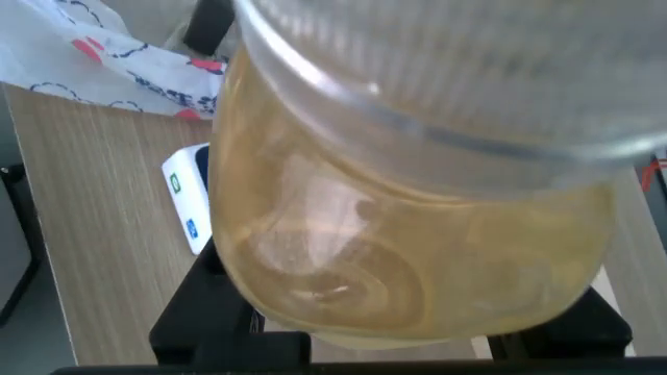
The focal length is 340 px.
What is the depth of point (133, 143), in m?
0.321
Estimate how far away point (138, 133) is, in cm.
32.5
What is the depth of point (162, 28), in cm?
35.5
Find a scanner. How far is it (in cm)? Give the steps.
Location: (188, 198)
Edges: (185, 148), (187, 239)
Apparent size = sqrt((187 - 185)^2 + (239 - 148)^2) = 91 px
Physical size ≈ 8.6 cm
Distance from the camera = focal length * physical size / apparent size = 340 * 8.6 / 91 = 32.1 cm
